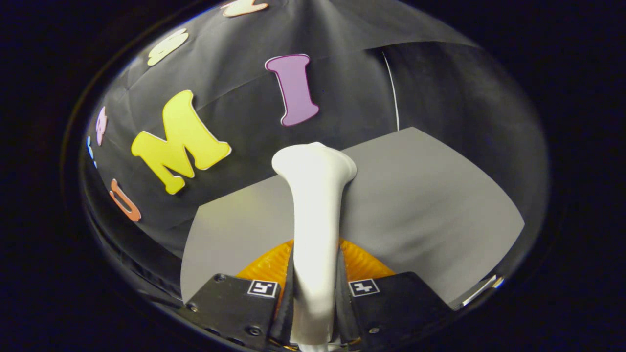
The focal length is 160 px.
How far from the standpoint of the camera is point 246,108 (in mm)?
407

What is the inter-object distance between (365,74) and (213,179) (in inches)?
26.22

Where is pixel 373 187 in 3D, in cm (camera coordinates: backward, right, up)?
(-17.2, 6.4, -1.3)

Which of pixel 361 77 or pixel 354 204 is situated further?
pixel 361 77

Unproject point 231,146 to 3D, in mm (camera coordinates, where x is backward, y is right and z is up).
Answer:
(-461, -289, 119)

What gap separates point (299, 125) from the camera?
0.51m

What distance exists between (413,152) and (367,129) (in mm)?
372

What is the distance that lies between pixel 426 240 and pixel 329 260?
8.7cm

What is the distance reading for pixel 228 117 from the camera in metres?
0.40

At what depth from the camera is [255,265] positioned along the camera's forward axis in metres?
0.09

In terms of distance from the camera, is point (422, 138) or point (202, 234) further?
point (422, 138)

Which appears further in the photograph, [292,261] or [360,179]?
[360,179]

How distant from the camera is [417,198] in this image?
0.14m

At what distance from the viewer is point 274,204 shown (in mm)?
202

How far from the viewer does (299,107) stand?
0.46 meters

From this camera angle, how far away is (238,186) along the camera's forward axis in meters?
0.55

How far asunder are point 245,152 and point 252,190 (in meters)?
0.31
